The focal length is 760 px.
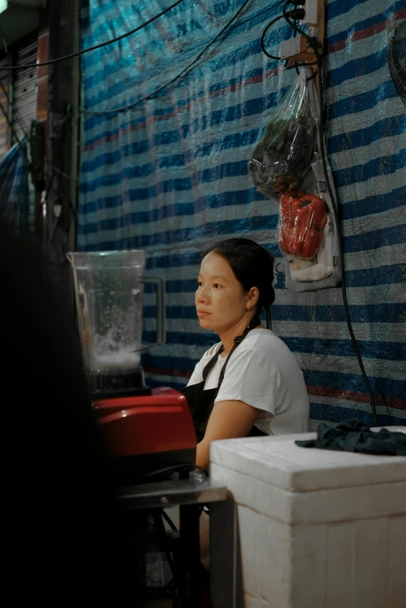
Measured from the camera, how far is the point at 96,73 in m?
5.52

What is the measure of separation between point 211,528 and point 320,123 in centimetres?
198

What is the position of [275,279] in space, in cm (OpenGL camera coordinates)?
(35, 12, -369)

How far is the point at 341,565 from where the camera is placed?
1539mm

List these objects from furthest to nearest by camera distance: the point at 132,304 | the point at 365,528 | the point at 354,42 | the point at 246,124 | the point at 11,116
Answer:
the point at 11,116 → the point at 246,124 → the point at 354,42 → the point at 132,304 → the point at 365,528

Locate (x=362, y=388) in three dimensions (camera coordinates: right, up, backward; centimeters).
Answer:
(67, -35, -317)

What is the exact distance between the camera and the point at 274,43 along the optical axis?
3.69 m

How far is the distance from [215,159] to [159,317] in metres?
2.20

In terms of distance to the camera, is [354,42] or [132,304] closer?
[132,304]

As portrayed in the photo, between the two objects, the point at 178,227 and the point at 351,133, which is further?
the point at 178,227

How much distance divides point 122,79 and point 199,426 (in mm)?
3160

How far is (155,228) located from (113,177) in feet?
2.36

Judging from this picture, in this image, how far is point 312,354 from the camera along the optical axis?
3479mm

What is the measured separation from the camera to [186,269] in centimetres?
453

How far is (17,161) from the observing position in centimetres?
640

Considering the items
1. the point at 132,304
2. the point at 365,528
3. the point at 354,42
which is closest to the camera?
the point at 365,528

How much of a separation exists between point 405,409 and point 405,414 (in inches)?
0.7

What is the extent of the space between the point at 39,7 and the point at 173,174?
8.47 feet

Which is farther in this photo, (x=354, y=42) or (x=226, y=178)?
(x=226, y=178)

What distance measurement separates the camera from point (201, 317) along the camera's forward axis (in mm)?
2898

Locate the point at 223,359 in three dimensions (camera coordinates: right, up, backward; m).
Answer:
(0.08, -0.21, -2.90)

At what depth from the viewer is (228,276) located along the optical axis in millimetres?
2867

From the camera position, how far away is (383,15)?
3.06 m
